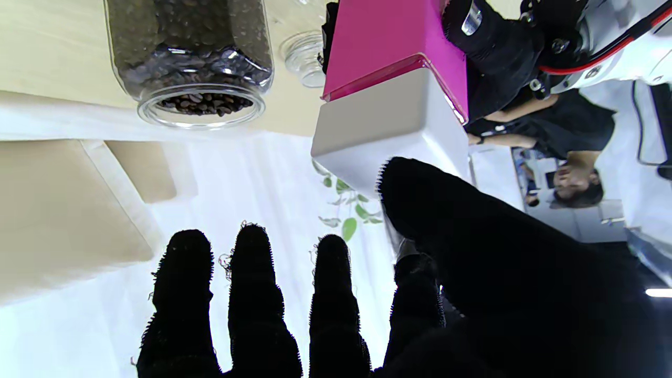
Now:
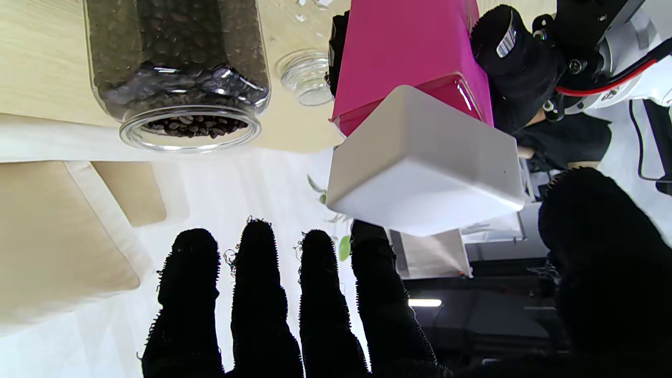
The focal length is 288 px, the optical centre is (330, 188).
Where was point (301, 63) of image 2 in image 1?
[304, 45]
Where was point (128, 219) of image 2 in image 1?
[141, 196]
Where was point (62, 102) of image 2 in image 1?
[78, 83]
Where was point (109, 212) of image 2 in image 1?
[123, 189]
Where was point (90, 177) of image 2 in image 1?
[104, 156]
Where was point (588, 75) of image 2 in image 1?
[569, 53]
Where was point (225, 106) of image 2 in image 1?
[232, 85]
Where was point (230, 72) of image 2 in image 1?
[236, 53]
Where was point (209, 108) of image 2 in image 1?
[217, 86]
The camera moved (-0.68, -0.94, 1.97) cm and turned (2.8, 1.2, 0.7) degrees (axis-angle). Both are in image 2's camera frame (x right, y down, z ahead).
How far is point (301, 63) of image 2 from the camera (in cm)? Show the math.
Match in image 1: (304, 45)
Lens distortion: small
Corrected for the turn = (304, 45) rotated by (-2.8, -1.2, -0.7) degrees = (297, 62)
Parallax in x = 297 - 301 = -4 px, too small to triangulate
Estimated depth ≈ 38.0 cm
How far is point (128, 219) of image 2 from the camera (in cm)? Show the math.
Match in image 1: (141, 196)
Lens distortion: small
Corrected for the turn = (141, 196) rotated by (-2.8, -1.2, -0.7) degrees = (132, 213)
Parallax in y = 213 - 219 = -6 px, too small to triangulate
Estimated depth ≈ 46.9 cm
